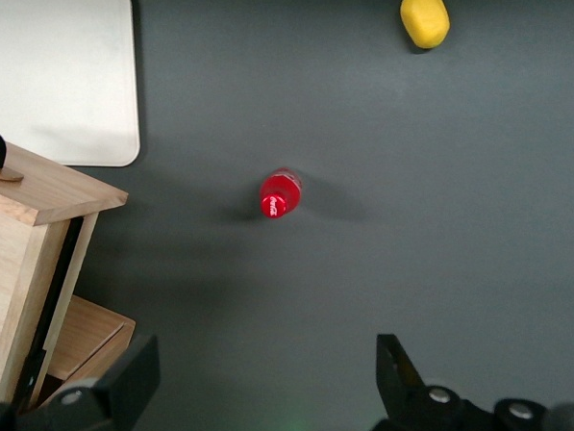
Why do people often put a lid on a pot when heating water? A lid traps heat so the water boils faster.
Quick check: how far is the red bottle seen at (279, 194) from point (422, 12)? 0.321 meters
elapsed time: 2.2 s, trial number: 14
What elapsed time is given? 2.2 seconds
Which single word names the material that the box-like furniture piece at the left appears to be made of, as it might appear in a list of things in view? Wood
How far does the camera sit from the red bottle seen at (279, 194)? 0.408 meters
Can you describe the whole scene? A plain gray surface is seen from above, with a small red object with white lettering near the middle and a yellow object at the top. A light wooden structure and a pale panel with a rounded corner are on the left. Two black gripper fingers reach in from the bottom edge.
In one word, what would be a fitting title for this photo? Tabletop
